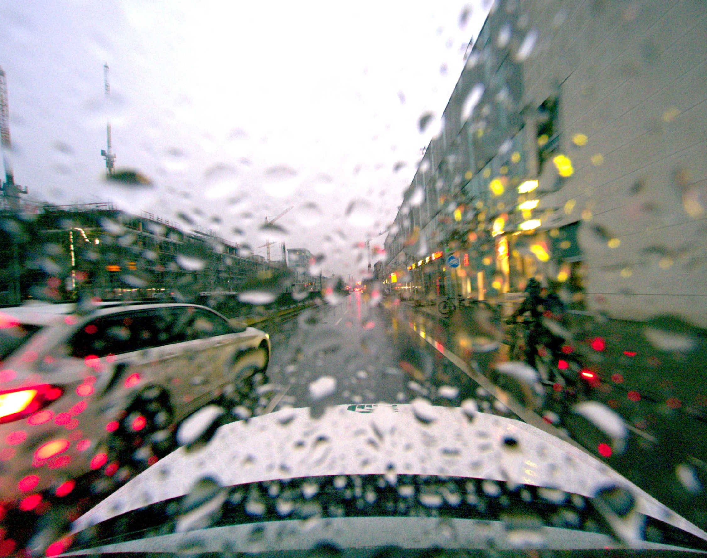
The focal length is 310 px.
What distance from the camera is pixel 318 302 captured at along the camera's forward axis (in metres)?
32.0

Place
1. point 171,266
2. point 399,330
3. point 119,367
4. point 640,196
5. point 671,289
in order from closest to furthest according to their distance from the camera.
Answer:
point 119,367 < point 671,289 < point 640,196 < point 399,330 < point 171,266

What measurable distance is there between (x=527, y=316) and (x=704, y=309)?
23.1ft

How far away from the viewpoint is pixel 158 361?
2.99m

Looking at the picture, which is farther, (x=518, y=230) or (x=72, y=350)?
(x=518, y=230)

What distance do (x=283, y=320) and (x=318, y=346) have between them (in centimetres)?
839

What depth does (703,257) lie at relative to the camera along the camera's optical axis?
703 cm

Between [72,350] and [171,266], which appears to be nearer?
[72,350]

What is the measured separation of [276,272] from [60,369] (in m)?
43.7

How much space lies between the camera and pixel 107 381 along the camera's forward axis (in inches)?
96.7

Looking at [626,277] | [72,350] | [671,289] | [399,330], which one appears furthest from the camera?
[399,330]

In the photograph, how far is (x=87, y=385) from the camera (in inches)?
90.8

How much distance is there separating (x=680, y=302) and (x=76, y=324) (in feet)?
39.0

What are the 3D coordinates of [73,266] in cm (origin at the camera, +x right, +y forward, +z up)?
(-4565, 5255, 189)

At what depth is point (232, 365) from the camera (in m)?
4.48

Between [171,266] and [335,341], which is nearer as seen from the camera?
[335,341]

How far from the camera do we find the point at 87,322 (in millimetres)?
2582

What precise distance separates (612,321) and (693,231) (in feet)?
11.8

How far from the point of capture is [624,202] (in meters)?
9.18

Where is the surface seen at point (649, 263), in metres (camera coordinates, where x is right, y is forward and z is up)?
(8.53, 8.39, 0.43)

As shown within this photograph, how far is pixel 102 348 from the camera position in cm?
250

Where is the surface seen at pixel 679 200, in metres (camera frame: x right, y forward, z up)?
(8.39, 7.52, 2.01)

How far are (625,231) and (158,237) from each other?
8637 cm
